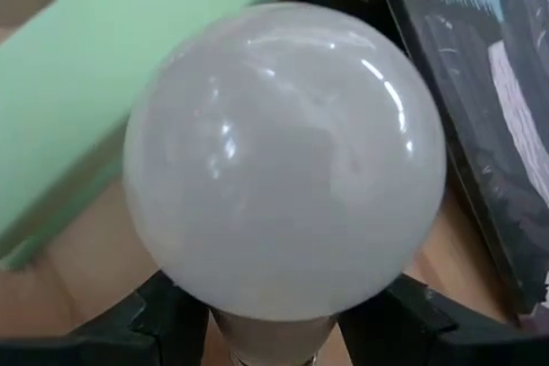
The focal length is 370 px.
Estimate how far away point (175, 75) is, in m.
0.06
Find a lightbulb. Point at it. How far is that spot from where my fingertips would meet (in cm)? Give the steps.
Where the fingertips would meet: pixel (273, 266), depth ≈ 10.9 cm
Lightbulb: pixel (286, 163), depth ≈ 5.7 cm
Ahead = object depth − fingertip depth = 5.7 − 10.9 = -5.2 cm
Right of the fingertips ≈ -0.3 cm
Down from the fingertips ≈ -2.5 cm
Total distance = √(ahead² + right² + down²) = √((-5.2)² + (-0.3)² + (-2.5)²) = 5.8 cm
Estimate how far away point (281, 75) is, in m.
0.06
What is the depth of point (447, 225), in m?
0.17
